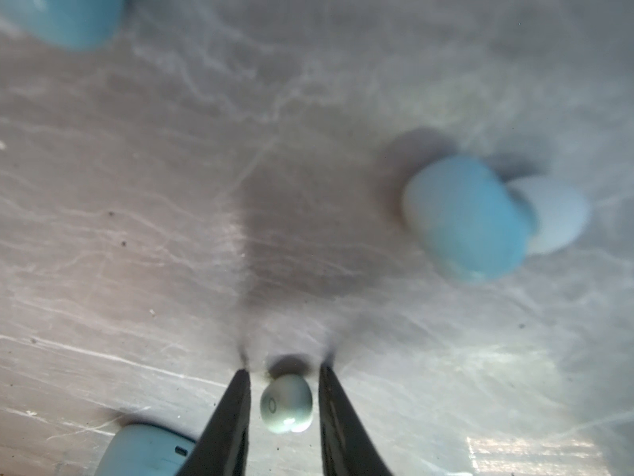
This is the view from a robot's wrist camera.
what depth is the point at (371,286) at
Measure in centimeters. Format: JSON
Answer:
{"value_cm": 7.0}
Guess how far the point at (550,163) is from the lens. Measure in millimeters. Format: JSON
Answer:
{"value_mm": 51}
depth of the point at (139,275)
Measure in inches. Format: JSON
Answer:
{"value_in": 2.7}
